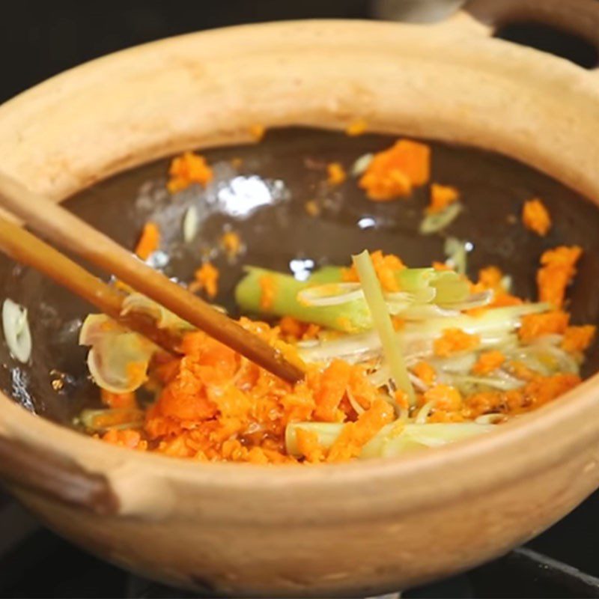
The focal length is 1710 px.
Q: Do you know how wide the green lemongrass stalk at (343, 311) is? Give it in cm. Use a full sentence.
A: The green lemongrass stalk at (343, 311) is roughly 1.7 cm across.
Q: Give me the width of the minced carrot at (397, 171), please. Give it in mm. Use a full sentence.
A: Measured across, the minced carrot at (397, 171) comes to 14 mm.
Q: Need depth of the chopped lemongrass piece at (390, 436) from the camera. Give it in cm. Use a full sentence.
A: In camera coordinates, the chopped lemongrass piece at (390, 436) has a depth of 41.1 cm.
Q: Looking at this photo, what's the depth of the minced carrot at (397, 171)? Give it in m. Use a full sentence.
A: The distance from the camera to the minced carrot at (397, 171) is 0.493 m.
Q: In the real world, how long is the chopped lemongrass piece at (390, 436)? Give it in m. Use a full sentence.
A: The estimated length of the chopped lemongrass piece at (390, 436) is 0.051 m.
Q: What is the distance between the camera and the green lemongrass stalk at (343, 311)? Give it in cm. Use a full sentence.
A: The camera sees the green lemongrass stalk at (343, 311) at a depth of 45.2 cm.
